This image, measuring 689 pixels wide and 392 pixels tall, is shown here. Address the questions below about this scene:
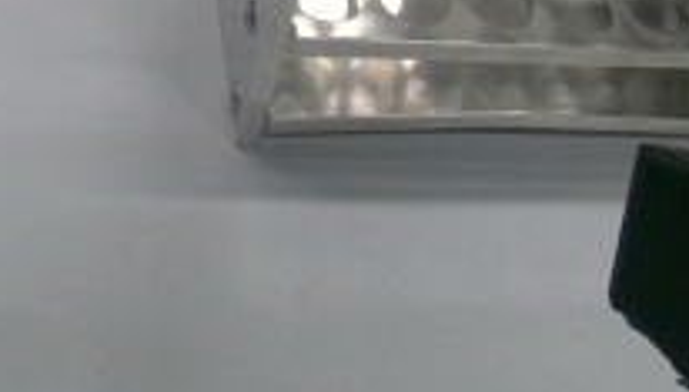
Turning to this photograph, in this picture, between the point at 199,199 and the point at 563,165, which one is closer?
the point at 199,199

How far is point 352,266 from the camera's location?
0.630 feet

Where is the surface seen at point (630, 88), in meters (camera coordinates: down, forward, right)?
(-0.031, 0.227, 0.081)

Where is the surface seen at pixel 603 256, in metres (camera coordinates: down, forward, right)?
(0.016, 0.216, 0.069)

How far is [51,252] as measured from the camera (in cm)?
17.1

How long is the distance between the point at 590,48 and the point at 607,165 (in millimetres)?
49

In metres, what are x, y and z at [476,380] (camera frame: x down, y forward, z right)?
(0.043, 0.183, 0.030)

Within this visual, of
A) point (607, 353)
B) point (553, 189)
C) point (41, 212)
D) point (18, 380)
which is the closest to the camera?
point (18, 380)

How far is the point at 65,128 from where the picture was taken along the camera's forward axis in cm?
19.3

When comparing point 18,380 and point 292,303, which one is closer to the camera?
point 18,380

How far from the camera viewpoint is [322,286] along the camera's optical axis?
7.32 inches

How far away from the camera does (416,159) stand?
0.219 metres

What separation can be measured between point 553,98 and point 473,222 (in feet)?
0.146

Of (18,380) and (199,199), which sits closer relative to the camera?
(18,380)

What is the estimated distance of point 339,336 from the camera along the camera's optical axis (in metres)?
0.180

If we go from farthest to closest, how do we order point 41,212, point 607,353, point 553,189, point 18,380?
point 553,189 → point 607,353 → point 41,212 → point 18,380

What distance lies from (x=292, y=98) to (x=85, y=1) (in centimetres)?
8.3

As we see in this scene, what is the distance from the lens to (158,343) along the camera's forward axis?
0.165 meters

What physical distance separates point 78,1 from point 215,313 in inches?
4.64

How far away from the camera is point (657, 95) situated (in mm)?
231

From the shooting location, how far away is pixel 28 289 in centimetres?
16.3

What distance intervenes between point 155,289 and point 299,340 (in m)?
0.036
